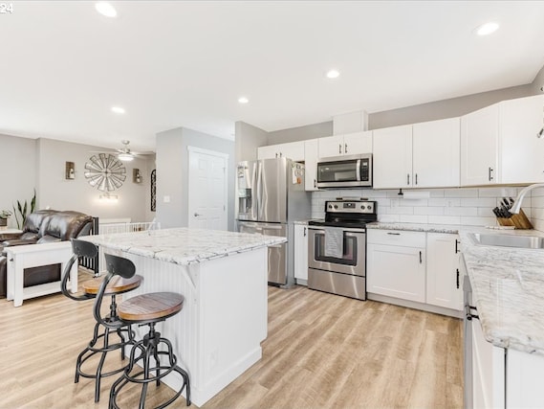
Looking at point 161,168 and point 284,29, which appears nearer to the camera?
point 284,29

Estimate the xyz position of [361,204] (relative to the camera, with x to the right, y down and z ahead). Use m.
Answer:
(1.23, 0.00, 3.60)

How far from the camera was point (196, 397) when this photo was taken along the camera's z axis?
1.56m

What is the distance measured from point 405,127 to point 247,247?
2.63 meters

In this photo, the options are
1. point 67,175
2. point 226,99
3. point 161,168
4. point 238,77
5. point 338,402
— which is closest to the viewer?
point 338,402

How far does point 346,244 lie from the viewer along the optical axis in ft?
10.8

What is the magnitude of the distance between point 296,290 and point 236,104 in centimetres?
264

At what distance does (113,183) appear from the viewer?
263 inches

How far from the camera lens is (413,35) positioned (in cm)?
207

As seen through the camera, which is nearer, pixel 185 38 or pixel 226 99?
pixel 185 38

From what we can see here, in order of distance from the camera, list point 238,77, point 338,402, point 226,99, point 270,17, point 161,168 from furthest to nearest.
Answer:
1. point 161,168
2. point 226,99
3. point 238,77
4. point 270,17
5. point 338,402

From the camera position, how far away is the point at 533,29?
1.96 m

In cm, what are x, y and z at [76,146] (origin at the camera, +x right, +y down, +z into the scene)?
(-443, -132, 608)

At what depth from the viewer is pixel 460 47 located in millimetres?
2202

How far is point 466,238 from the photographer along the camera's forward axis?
195 centimetres

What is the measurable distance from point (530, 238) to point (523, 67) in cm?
173

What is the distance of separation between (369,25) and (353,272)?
2.55 meters

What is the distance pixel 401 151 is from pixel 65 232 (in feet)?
14.8

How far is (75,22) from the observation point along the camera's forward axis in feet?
6.47

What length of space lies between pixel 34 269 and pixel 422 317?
14.8 feet

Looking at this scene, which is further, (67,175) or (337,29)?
(67,175)

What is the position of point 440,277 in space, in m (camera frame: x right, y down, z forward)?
(1.77, 0.77, 2.76)

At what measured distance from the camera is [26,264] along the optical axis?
313 centimetres
